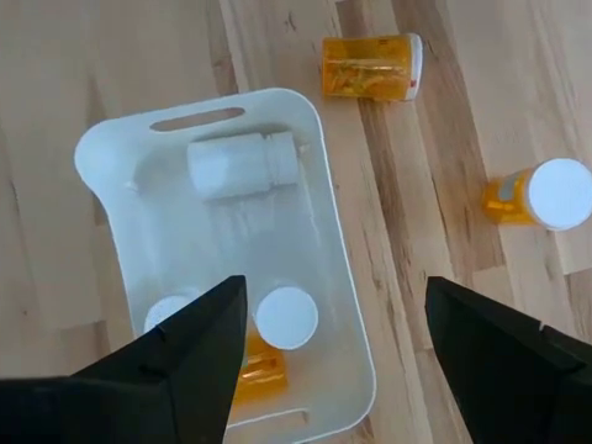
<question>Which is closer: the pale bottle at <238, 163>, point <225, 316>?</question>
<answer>Point <225, 316>.</answer>
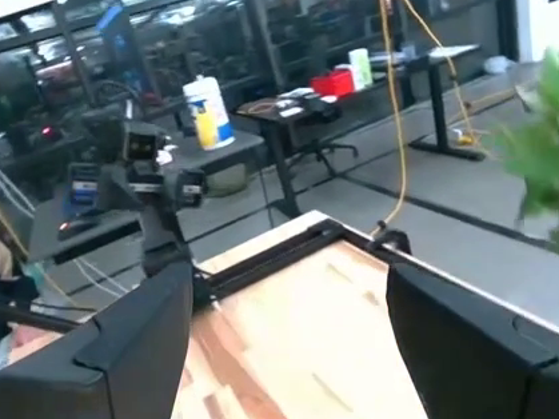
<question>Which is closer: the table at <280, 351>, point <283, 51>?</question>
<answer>The table at <280, 351>.</answer>
